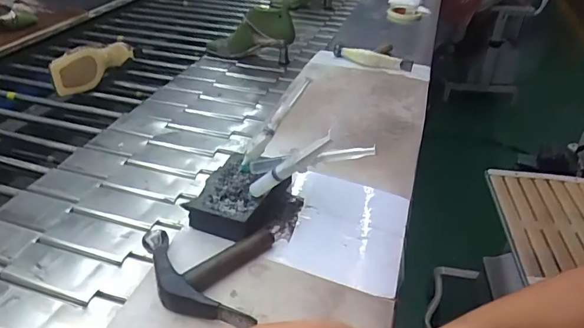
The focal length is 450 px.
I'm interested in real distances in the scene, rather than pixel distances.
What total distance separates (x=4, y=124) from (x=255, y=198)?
0.615 m

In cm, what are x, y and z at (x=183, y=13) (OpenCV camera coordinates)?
(-35.4, -49.1, 148.8)

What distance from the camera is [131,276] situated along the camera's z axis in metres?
0.537

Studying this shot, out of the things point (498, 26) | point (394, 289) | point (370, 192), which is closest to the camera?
point (394, 289)

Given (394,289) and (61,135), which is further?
(61,135)

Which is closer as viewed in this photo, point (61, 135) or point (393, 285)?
point (393, 285)

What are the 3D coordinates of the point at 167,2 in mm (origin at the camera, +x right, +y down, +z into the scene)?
(-436, -568, 1596)

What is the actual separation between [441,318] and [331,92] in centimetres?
73.4

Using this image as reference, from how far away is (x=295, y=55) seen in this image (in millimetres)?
1155

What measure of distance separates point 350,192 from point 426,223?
990 millimetres

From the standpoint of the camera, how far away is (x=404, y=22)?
4.200 ft

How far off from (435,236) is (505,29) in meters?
1.337

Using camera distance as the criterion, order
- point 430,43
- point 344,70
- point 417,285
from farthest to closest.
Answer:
point 417,285 > point 430,43 > point 344,70

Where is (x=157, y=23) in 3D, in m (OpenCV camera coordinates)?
(-0.420, -0.438, 1.423)

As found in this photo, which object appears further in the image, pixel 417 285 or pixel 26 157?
pixel 417 285

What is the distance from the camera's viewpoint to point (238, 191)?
0.537 meters

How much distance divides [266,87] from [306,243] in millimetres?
548

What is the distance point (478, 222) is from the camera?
150.3 cm

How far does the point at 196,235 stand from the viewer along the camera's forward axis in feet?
1.702

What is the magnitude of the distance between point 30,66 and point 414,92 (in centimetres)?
87.2

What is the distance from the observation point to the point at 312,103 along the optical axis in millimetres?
770

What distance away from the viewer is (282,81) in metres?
1.004

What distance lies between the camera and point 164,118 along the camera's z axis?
0.869 meters
